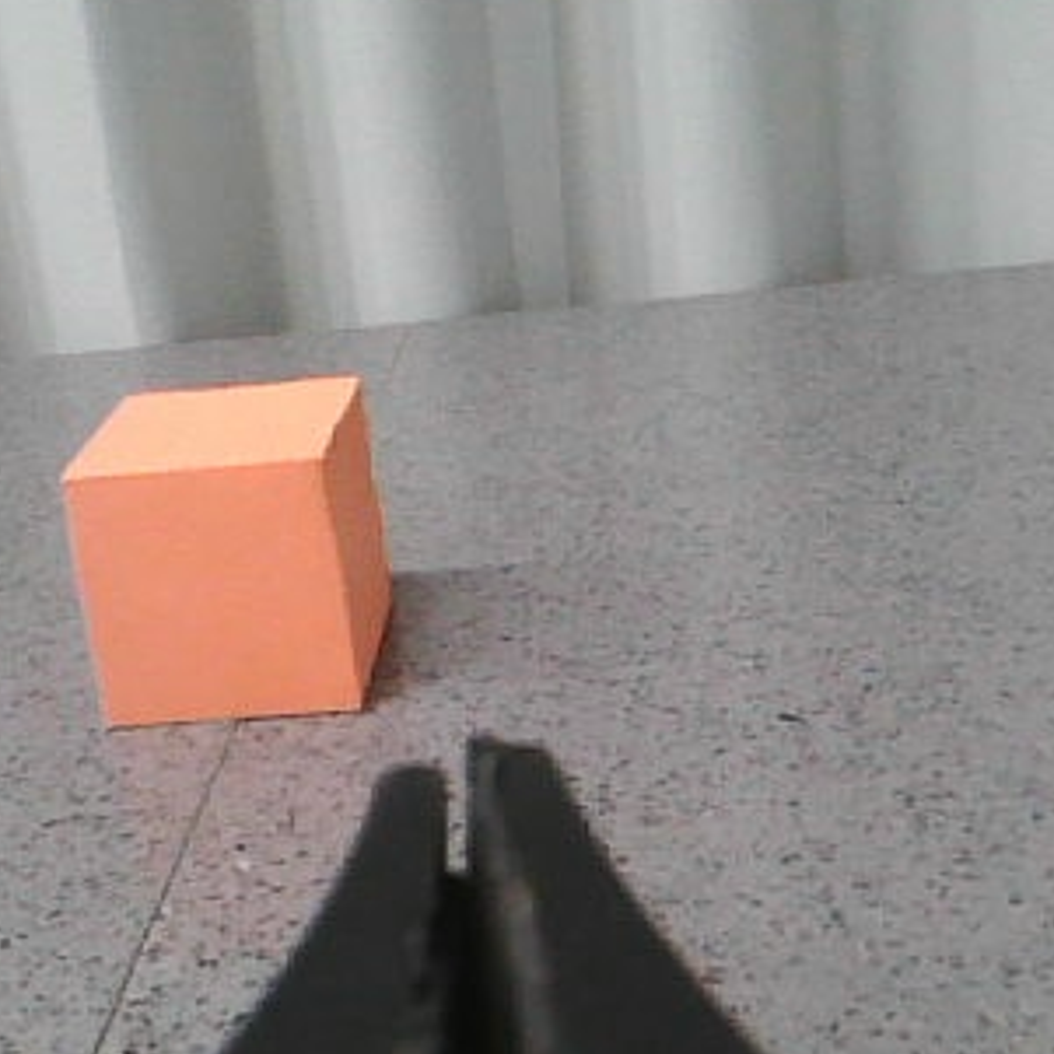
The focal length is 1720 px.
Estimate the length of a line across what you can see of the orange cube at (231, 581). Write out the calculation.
Physical size ≈ 8.4 cm
Opposite edges: (213, 386), (244, 720)
Size in pixels = √((244 - 213)² + (720 - 386)²) = 335 px
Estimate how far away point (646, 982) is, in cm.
8.3
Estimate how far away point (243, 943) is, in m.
0.313
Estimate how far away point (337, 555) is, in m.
0.386
